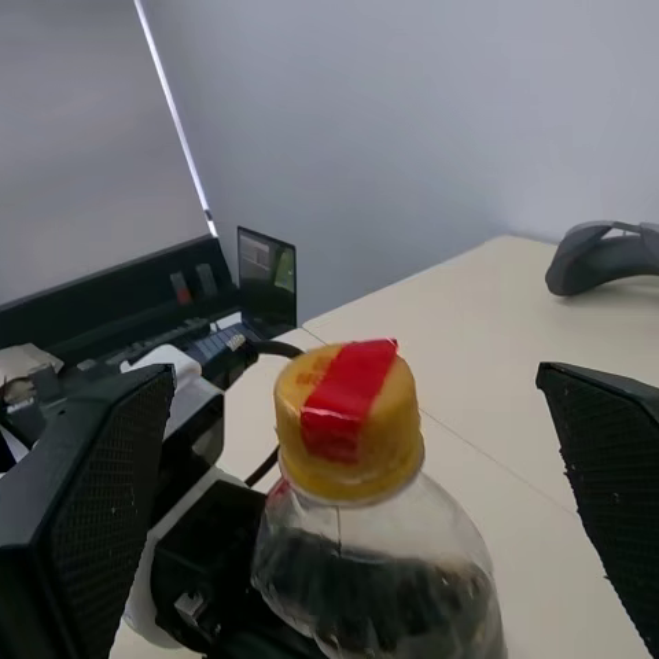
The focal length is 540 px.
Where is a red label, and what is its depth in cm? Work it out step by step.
Position in the image: (334, 412)
Opposite edges: (317, 384), (371, 404)
Apparent size = sqrt((371 - 317)^2 + (404 - 384)^2) = 58 px
Real size ≈ 1.0 cm
Depth = focal length * real size / apparent size = 540 * 1.0 / 58 = 9.3 cm
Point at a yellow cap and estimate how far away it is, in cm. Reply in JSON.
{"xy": [353, 446], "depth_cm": 9.2}
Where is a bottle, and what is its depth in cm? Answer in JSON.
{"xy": [346, 490], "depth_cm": 9.8}
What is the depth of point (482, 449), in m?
0.44
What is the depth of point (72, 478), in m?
0.06
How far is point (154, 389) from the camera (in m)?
0.09
